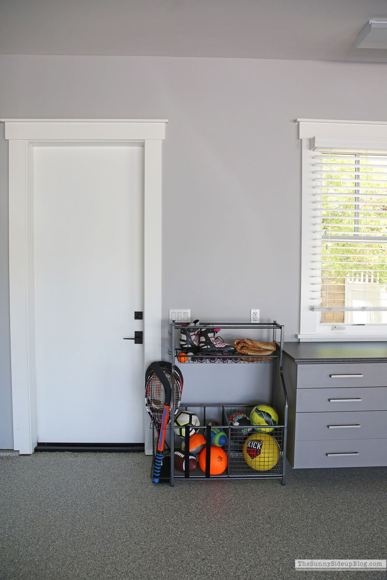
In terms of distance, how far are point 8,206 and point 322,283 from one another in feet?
7.38

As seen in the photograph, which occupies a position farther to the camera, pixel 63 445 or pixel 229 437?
pixel 63 445

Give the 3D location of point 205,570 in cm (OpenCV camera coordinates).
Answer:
(5, 124, 147)

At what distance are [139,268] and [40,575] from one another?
1.71 meters

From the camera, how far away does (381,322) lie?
2.44 metres

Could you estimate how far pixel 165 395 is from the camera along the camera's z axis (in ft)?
6.71

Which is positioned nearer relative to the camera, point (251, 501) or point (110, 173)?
point (251, 501)

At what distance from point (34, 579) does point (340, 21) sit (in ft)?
10.5

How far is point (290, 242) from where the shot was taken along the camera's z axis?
7.61 feet

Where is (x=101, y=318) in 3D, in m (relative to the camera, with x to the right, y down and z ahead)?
(-0.67, 0.20, 2.39)

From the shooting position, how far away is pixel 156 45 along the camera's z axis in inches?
82.3

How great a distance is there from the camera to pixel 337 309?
2359 millimetres

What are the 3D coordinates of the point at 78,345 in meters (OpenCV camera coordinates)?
(-0.83, 0.41, 2.40)

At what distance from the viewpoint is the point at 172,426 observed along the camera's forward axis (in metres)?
2.04

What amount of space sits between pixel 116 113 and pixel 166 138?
370 millimetres

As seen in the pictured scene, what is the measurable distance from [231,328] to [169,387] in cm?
54

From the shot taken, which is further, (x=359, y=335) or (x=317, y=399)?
(x=359, y=335)

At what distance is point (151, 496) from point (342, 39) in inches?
117

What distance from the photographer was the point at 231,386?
236 centimetres

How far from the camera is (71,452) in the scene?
2.37 metres

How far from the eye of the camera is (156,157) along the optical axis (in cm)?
223
